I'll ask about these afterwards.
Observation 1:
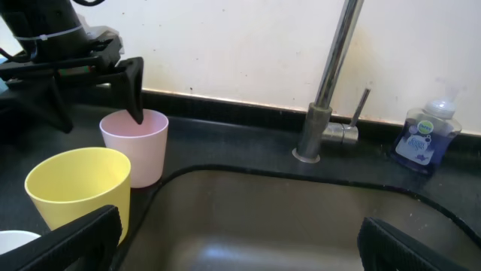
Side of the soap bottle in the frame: right.
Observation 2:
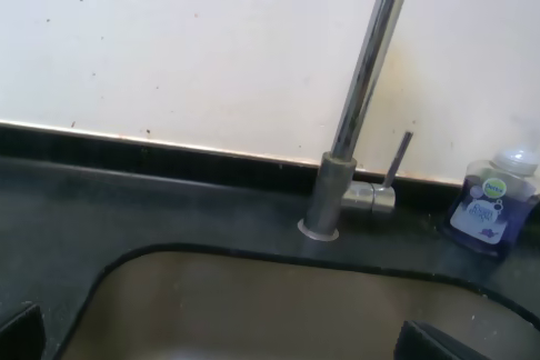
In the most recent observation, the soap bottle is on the right.
